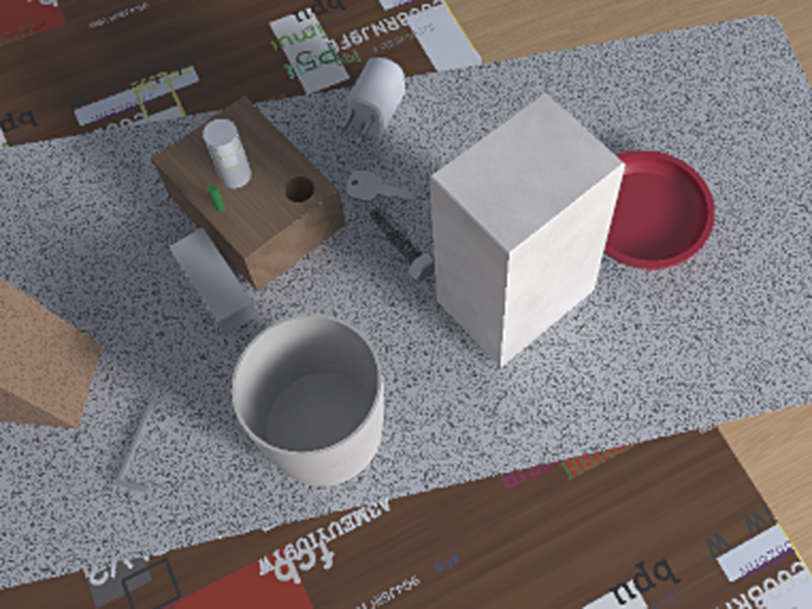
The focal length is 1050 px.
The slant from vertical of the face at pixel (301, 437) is 90°.
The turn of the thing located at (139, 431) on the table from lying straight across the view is 74°.
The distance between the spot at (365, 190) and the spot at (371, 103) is 5cm.
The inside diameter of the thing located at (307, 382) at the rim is 7cm.
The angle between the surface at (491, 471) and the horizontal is 3°.
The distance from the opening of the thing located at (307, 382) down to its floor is 6cm.
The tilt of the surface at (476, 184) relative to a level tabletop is 0°.
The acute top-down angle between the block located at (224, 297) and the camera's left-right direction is 56°.
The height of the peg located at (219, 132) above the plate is 4cm.
